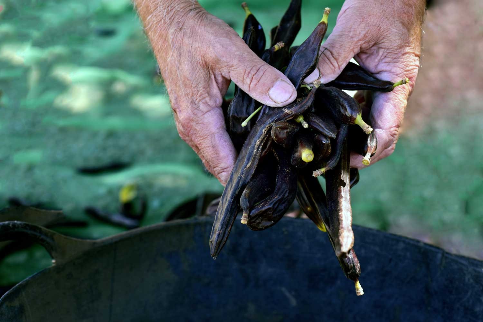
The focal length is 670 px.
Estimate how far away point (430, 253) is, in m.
0.647
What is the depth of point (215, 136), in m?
0.609
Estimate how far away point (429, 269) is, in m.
0.650
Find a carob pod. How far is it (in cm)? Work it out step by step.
Position in the image: (249, 168)
Edges: (211, 255), (317, 81)
Size in the image = sqrt((317 - 211)^2 + (255 - 81)^2) = 204 px
Real size: about 16.3 cm
Depth = focal length * real size / size in the image = 670 * 16.3 / 204 = 53.5 cm
